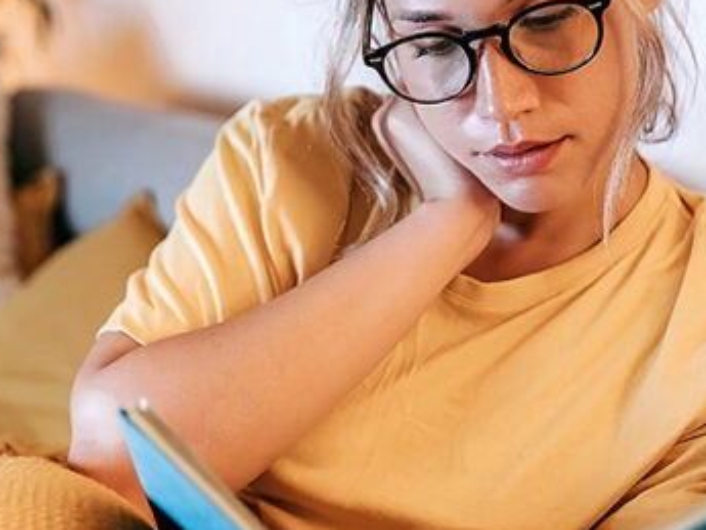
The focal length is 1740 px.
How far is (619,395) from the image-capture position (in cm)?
121

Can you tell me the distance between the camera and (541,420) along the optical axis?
3.92 feet

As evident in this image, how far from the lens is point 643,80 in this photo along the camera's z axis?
4.03 feet

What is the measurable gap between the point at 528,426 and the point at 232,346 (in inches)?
8.2

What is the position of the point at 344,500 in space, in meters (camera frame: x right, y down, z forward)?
(-0.01, 0.16, 1.18)

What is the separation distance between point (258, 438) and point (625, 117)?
0.33 metres

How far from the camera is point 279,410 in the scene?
114cm

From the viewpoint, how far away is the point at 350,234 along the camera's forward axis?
132 centimetres

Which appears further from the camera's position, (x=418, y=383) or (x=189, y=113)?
(x=189, y=113)

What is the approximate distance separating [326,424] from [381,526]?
3.2 inches

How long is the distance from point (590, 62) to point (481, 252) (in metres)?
0.20

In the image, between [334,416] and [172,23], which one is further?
[172,23]

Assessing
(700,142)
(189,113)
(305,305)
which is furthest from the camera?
(189,113)

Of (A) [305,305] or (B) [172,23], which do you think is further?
(B) [172,23]

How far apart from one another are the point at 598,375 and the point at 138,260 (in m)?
0.78

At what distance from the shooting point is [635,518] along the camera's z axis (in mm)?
1131

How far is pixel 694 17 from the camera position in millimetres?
1602

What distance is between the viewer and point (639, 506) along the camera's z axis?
1.14 m

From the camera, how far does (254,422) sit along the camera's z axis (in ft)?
3.72

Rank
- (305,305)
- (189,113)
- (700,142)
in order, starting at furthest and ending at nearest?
(189,113) → (700,142) → (305,305)

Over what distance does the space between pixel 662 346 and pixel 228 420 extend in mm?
294

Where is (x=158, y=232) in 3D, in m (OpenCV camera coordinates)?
(-0.22, -0.04, 1.93)

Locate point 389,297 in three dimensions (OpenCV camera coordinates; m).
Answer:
(0.02, 0.02, 1.17)
